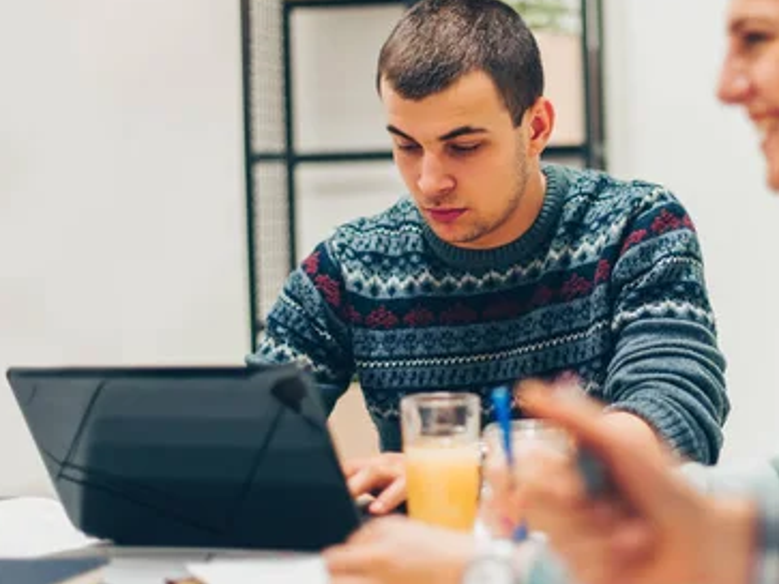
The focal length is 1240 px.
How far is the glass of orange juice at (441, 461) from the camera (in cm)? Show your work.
Edge pixels: (442, 391), (442, 528)
Physical size ≈ 13.7 cm
Size in pixels = 528 - 391 = 137 px
Depth = focal length * physical size / size in pixels = 1240 * 13.7 / 137 = 124.0 cm
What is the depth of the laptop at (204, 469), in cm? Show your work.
Edge pixels: (7, 374), (359, 522)
Physical size ≈ 34.7 cm
Size in pixels = sqrt((359 - 7)^2 + (522 - 374)^2) = 382 px
Depth = focal length * physical size / size in pixels = 1240 * 34.7 / 382 = 112.6 cm
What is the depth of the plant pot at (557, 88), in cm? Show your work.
Edge pixels: (556, 31), (572, 146)
Physical size ≈ 25.8 cm
Size in pixels = sqrt((572 - 556)^2 + (146 - 31)^2) = 116 px
Depth = focal length * physical size / size in pixels = 1240 * 25.8 / 116 = 275.8 cm
